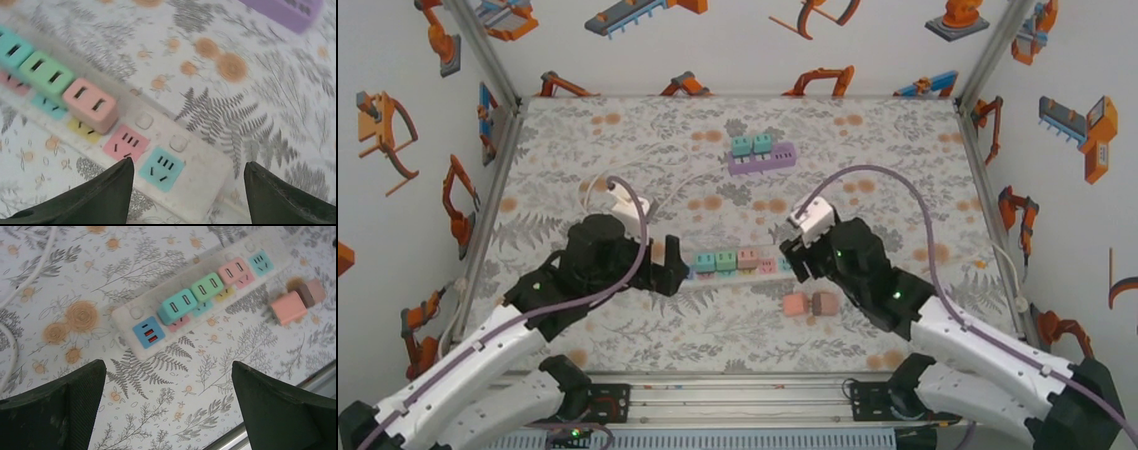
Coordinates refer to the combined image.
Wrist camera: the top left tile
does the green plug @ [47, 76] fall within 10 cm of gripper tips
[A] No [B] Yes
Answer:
[A] No
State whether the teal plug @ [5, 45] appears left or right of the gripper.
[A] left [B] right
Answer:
[A] left
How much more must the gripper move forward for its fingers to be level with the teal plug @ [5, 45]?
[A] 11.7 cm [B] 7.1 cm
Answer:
[A] 11.7 cm
